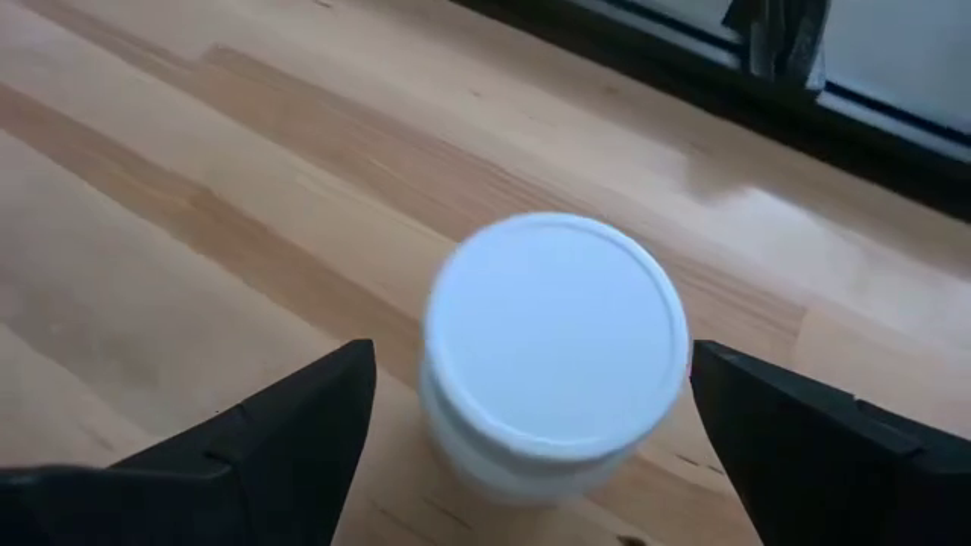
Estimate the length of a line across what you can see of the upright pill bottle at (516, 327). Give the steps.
Real size ≈ 3.6 cm
Opposite edges: (445, 261), (638, 443)
Size in the image = √((638 - 445)² + (443 - 261)²) = 265 px
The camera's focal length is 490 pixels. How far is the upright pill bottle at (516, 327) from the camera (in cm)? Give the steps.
Depth = focal length × real size / size in the image = 490 × 3.6 / 265 = 6.7 cm
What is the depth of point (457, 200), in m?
0.16
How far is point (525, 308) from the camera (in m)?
0.07
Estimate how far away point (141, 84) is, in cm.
17.9
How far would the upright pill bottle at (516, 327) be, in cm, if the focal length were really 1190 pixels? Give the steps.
Depth = focal length × real size / size in the image = 1190 × 3.6 / 265 = 16.2 cm
